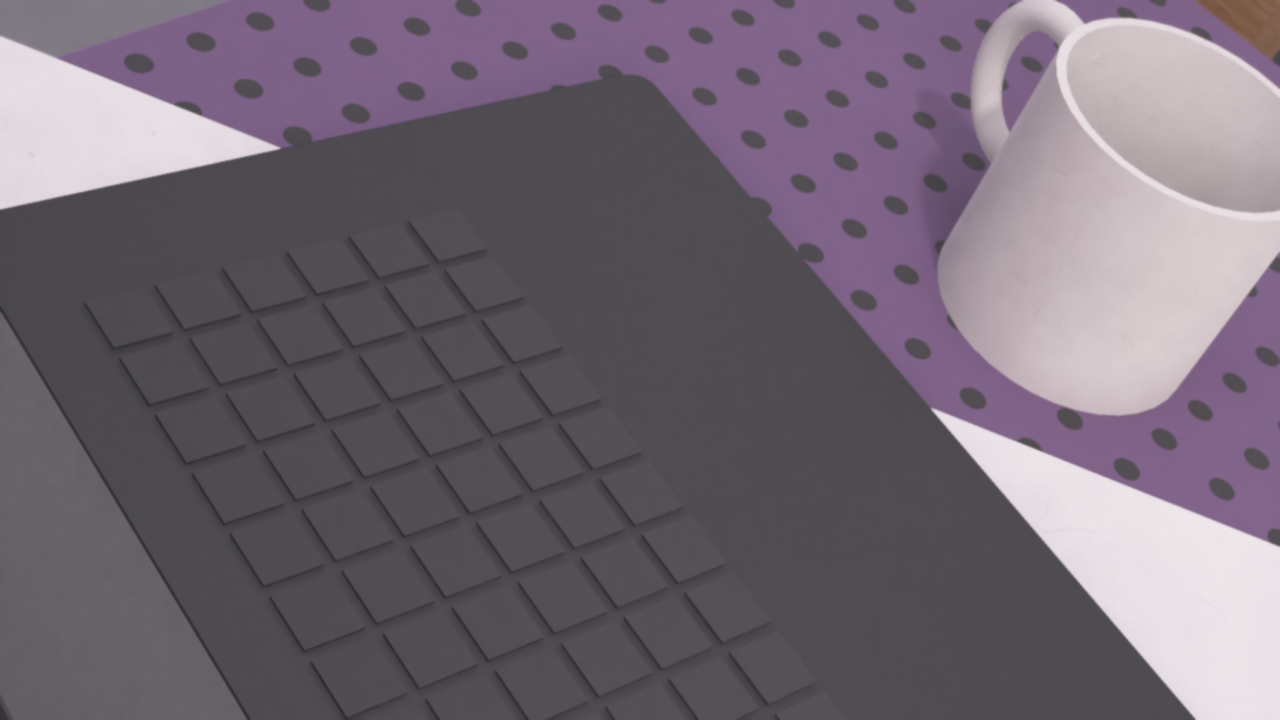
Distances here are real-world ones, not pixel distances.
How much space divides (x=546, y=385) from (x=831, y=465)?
0.080 m

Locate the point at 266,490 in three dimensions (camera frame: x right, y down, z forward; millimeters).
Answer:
(-88, 31, 492)

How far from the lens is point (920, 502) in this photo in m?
0.560

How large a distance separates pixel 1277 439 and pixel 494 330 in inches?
10.03

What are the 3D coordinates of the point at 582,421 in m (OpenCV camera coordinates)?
(-0.015, 0.016, 0.539)

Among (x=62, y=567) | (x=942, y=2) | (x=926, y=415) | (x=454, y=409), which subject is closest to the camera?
(x=62, y=567)

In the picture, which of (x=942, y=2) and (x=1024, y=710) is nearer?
(x=1024, y=710)

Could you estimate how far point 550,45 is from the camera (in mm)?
663

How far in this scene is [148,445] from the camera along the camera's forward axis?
0.492 m

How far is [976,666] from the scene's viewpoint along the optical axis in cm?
52.7

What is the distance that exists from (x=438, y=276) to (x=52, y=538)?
0.217m

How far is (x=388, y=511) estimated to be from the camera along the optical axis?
50.0 centimetres

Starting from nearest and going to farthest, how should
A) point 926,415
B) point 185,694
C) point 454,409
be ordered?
point 185,694 < point 454,409 < point 926,415

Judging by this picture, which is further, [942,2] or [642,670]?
[942,2]

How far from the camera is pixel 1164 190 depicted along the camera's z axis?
0.568 m

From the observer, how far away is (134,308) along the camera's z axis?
517 millimetres

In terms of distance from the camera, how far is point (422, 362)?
21.09 inches

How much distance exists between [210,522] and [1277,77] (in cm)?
48.1

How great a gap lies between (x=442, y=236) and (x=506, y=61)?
0.333 feet

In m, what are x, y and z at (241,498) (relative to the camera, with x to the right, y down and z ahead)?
(-0.093, 0.032, 0.489)

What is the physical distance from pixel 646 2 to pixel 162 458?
0.274 m

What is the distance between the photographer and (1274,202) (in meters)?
0.621

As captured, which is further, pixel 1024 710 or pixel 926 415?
pixel 926 415
